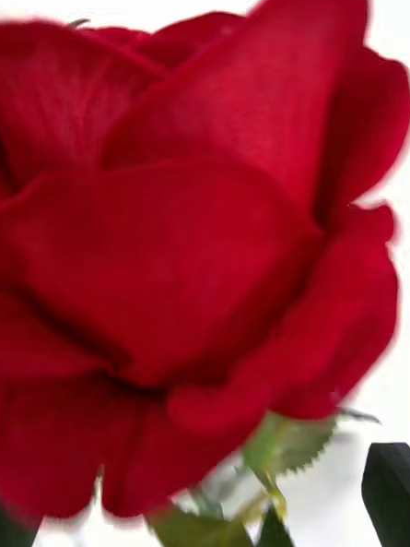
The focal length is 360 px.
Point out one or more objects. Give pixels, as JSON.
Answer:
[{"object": "bloom", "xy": [184, 256]}]

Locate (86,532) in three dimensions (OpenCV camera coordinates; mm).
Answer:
(-48, 104, 142)

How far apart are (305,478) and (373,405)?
0.115 ft

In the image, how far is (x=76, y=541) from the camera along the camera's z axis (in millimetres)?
144

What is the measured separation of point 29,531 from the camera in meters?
0.086

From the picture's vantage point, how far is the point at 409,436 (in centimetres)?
11.1

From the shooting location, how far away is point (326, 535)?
4.91 inches

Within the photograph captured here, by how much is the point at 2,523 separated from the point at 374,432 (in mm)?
103

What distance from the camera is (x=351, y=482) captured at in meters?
0.118

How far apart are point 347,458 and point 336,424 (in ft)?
0.043

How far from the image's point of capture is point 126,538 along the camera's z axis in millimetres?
140

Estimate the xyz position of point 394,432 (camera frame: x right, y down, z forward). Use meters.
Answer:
(0.058, 0.049, 0.111)

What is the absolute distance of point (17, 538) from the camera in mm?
80

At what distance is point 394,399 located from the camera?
0.356 ft
